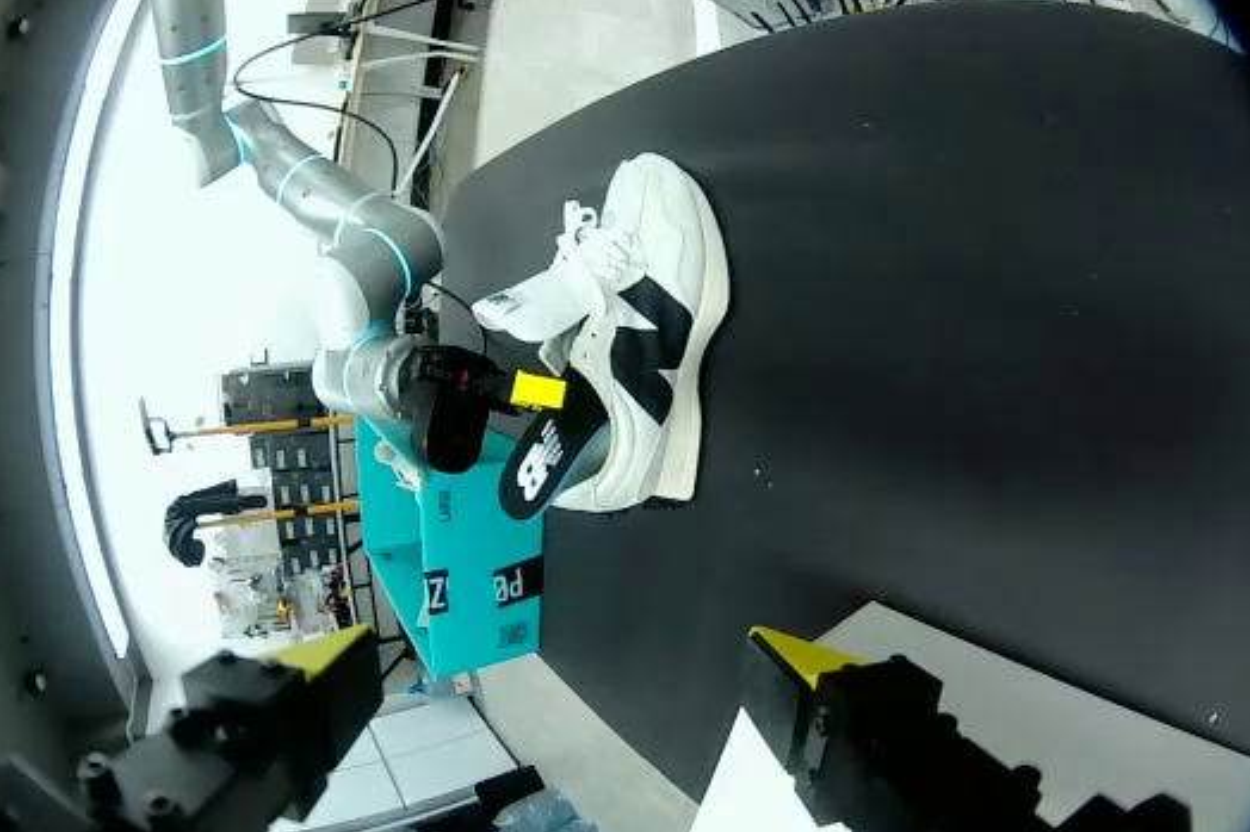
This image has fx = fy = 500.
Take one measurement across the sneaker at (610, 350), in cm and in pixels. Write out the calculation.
Actual size ≈ 22.2 cm
Edges: (590, 214), (633, 504)
Apparent size = √((633 − 590)² + (504 − 214)²) = 293 px
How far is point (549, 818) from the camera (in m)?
2.158
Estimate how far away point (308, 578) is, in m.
3.161
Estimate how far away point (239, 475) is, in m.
2.881
